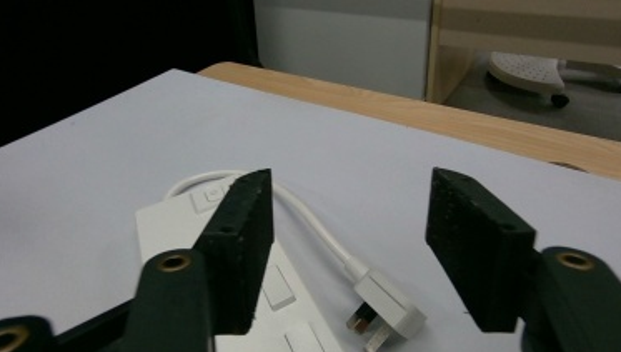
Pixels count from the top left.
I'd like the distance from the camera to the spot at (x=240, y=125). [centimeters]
~42 cm
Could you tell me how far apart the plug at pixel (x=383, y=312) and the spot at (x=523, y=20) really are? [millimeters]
~1357 mm
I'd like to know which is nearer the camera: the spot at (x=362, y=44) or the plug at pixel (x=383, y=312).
The plug at pixel (x=383, y=312)
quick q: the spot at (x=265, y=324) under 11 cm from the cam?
No
